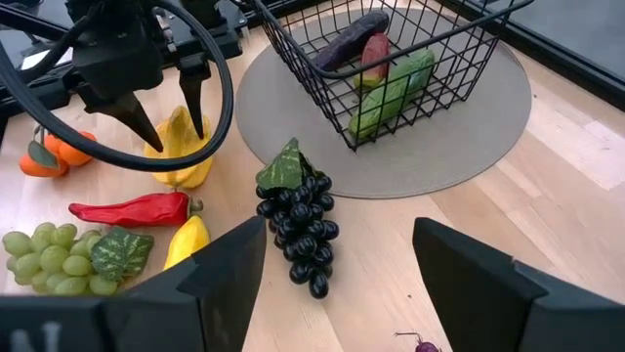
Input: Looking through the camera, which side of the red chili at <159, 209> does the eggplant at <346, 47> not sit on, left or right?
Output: left
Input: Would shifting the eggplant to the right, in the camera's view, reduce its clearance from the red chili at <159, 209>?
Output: no
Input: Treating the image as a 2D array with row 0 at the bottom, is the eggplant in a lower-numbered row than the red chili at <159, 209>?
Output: no
